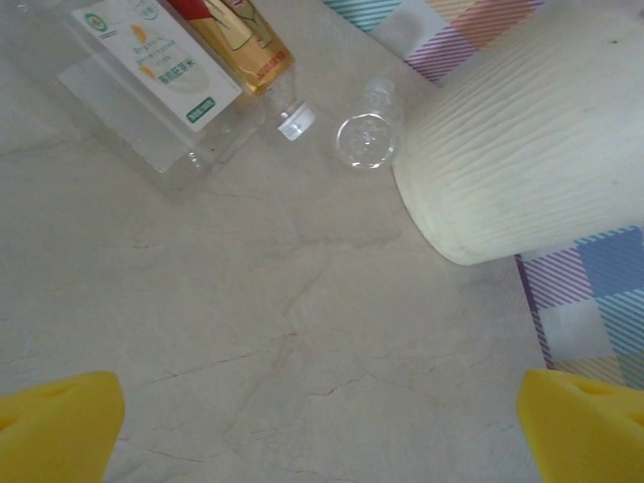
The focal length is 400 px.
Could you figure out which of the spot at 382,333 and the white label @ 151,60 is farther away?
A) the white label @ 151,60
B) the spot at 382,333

B)

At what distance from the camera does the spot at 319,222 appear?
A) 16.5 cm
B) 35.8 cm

B)

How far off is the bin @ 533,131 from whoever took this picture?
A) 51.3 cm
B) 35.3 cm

B)

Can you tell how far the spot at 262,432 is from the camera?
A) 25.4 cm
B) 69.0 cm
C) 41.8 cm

A)

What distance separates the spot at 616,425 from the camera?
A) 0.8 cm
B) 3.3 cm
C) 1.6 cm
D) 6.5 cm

D)

